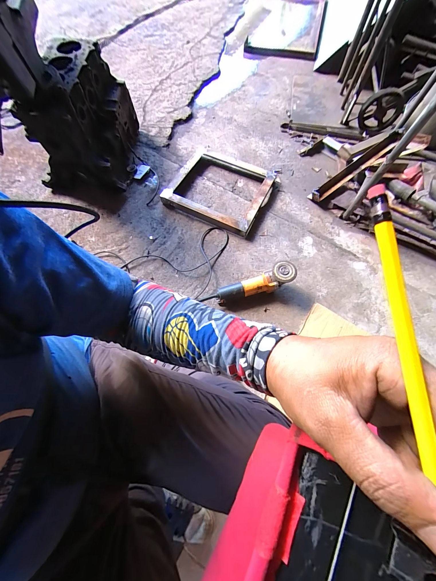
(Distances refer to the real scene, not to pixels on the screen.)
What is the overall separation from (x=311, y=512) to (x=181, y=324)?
203mm

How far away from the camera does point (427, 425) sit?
0.10 meters

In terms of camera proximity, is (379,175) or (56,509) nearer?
(56,509)

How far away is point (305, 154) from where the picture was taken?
1.11 metres

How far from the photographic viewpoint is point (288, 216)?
981 millimetres

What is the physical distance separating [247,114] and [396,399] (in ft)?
5.15

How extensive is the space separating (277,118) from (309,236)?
78.8cm

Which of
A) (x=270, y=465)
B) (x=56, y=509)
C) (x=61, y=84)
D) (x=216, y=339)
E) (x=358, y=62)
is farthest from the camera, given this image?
(x=358, y=62)

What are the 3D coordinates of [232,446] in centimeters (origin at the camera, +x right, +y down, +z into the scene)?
(1.8, 18.9, 26.9)

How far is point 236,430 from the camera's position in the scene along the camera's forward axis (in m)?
0.28

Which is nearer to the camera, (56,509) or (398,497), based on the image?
(398,497)

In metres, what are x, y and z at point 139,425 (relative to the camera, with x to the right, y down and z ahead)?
(-0.104, 0.178, 0.293)

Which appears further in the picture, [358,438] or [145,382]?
[145,382]

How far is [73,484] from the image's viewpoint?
0.847ft

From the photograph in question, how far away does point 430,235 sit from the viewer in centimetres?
86.8

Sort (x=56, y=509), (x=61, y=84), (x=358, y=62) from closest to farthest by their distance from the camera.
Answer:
(x=56, y=509)
(x=61, y=84)
(x=358, y=62)

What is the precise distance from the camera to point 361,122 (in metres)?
1.17

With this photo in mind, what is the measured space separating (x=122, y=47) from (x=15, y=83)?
1756 millimetres

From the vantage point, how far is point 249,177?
1.06 m

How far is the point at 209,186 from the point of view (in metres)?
1.03

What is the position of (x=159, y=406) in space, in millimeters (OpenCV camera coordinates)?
(-81, 159, 305)

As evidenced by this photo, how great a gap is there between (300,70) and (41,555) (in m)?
2.21

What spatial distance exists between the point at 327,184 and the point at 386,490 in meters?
1.13
